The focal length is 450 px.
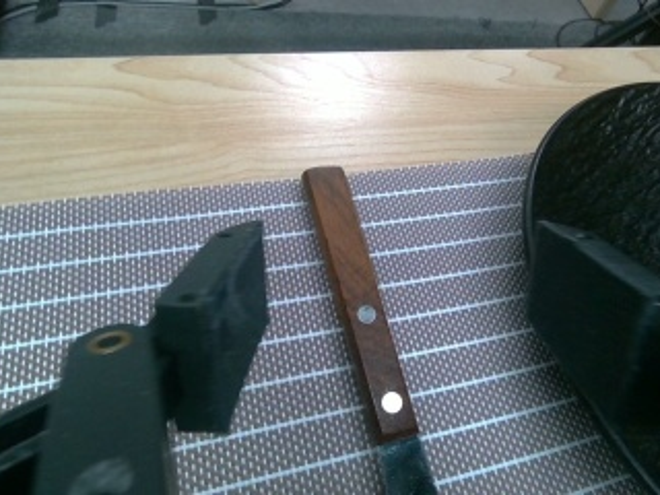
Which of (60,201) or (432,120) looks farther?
(432,120)

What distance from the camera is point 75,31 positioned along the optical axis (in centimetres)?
119.2

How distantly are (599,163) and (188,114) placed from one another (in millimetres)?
183

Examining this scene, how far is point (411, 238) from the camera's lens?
0.169 m

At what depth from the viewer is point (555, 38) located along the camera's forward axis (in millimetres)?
1408

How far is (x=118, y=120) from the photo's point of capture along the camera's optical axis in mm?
209

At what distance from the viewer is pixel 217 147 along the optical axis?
0.682 feet

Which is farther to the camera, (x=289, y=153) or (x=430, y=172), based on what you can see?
(x=289, y=153)

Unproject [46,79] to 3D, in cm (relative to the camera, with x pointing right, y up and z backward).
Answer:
(-13.3, 7.9, -21.6)

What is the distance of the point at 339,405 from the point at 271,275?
49 mm

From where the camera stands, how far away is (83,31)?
119.5 cm

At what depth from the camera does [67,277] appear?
147mm

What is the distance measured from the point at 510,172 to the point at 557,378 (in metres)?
0.088

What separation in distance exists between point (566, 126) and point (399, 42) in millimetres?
1272

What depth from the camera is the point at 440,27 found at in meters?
1.363

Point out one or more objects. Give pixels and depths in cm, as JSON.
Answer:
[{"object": "brown wooden handle", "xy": [359, 310], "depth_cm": 14.1}, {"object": "striped placemat", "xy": [71, 256], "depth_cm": 15.1}]

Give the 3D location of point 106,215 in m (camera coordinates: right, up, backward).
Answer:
(-0.077, 0.011, -0.159)

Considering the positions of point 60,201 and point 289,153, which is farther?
point 289,153
